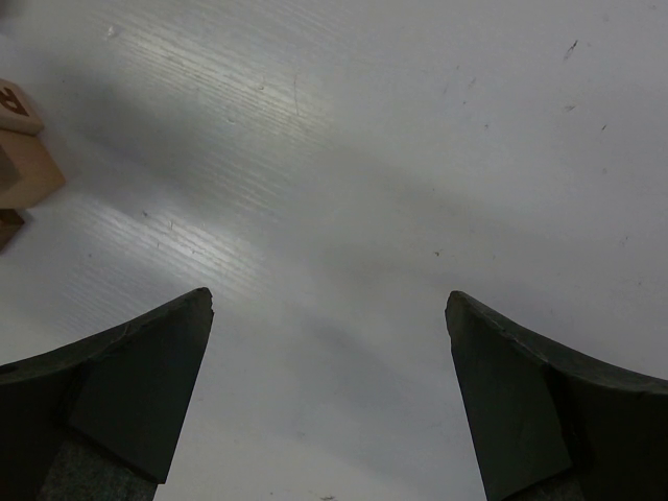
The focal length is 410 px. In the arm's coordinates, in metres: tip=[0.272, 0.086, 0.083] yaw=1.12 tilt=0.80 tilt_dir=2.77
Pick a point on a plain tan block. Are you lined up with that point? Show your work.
Plain tan block: pixel (26, 156)
Going straight down, the gripper lands at: (346, 271)
Error right in the image ≈ -0.165 m
Error up in the image ≈ 0.062 m
Image right, in the arm's axes = (cos(yaw), sin(yaw)) = (cos(1.12), sin(1.12)) = (0.436, 0.900)
Image up, in the arm's axes = (-sin(yaw), cos(yaw)) = (-0.900, 0.436)
Move = error right × image right + error up × image up = -0.165 × (0.436, 0.900) + 0.062 × (-0.900, 0.436) = (-0.128, -0.121) m
Goal = tip + move = (0.272, 0.086) + (-0.128, -0.121) = (0.144, -0.035) m
Length of the move = √((-0.128)² + (-0.121)²) = 0.176 m
Lined up (within 0.02 m)? 0.176 ≥ 0.02, so no
